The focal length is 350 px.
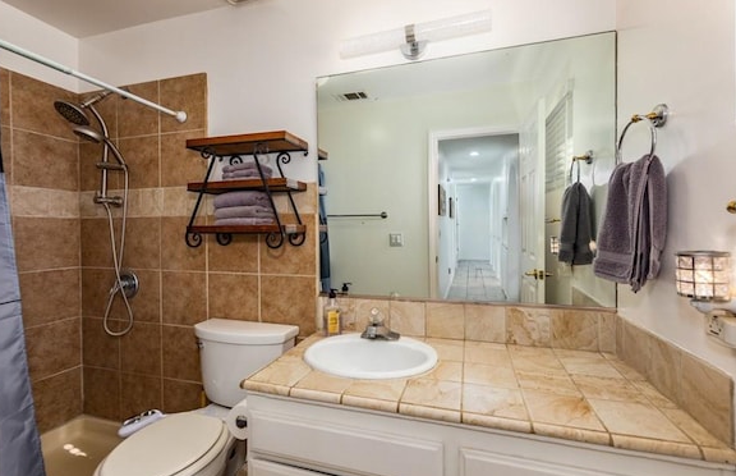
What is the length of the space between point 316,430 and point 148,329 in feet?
4.50

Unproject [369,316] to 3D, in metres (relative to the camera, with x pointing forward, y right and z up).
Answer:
(1.51, 0.01, -0.34)

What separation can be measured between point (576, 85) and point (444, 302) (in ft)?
3.17

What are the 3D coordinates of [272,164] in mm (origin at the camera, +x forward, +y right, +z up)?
(1649, -448, 345)

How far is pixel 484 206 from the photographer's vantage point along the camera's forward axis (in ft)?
4.73

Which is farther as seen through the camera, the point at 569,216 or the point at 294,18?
the point at 294,18

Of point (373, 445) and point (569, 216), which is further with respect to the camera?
point (569, 216)

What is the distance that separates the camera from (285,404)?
1.01 meters

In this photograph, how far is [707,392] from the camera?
0.76m

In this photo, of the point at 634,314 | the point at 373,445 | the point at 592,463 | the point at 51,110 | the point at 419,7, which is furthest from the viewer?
the point at 51,110

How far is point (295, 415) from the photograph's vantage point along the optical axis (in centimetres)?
100

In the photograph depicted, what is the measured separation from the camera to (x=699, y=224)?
31.8 inches

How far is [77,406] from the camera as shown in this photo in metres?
1.98

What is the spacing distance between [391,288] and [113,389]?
171 cm

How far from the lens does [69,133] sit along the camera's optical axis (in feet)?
6.42

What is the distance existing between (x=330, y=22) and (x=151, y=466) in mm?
1828

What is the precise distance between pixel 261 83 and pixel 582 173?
56.6 inches

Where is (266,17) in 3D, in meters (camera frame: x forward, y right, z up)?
(1.65, -0.47, 1.03)

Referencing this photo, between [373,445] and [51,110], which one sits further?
[51,110]

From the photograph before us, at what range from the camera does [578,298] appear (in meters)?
1.30

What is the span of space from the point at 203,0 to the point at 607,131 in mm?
1855

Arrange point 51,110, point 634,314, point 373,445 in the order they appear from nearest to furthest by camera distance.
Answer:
point 373,445, point 634,314, point 51,110

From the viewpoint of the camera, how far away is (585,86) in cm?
129
